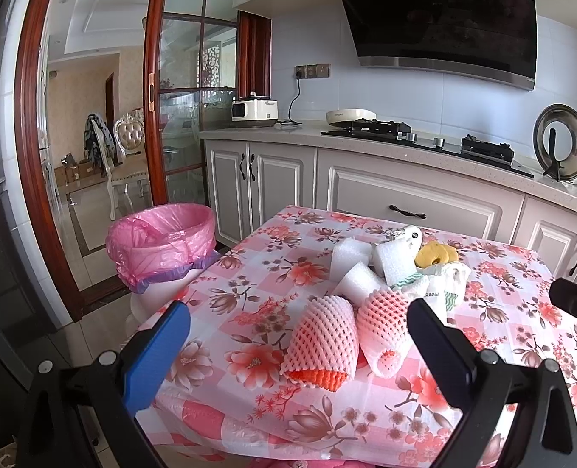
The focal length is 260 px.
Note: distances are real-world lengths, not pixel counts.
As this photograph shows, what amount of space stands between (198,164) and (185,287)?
1313 millimetres

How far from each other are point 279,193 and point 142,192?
8.316 ft

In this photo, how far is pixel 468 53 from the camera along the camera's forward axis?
0.711 metres

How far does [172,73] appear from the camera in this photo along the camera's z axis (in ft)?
3.974

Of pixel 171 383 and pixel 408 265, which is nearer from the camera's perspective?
pixel 171 383

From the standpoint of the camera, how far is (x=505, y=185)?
0.520 meters

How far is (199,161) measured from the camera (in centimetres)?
159.4

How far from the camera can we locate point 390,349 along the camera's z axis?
249 millimetres

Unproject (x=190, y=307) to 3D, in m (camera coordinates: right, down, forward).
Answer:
(-0.161, 0.122, 0.400)

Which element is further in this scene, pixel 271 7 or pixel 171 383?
pixel 271 7

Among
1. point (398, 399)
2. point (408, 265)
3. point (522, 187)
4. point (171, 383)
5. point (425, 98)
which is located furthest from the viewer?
point (425, 98)

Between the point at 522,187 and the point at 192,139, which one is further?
the point at 192,139

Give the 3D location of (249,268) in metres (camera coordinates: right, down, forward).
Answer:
(-0.075, 0.067, 0.504)

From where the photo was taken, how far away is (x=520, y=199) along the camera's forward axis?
20.44 inches

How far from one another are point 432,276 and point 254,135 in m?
0.963

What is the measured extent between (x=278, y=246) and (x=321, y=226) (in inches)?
5.83

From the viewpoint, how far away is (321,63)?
132.6cm

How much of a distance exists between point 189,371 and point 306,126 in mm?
1360

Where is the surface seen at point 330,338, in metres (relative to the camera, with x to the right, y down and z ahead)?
(0.045, 0.112, 0.264)

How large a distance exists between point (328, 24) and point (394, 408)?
5.682 ft

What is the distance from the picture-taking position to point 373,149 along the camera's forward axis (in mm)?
763

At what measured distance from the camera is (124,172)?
2.252 meters

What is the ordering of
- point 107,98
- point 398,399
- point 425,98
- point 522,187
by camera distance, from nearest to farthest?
point 398,399
point 522,187
point 425,98
point 107,98
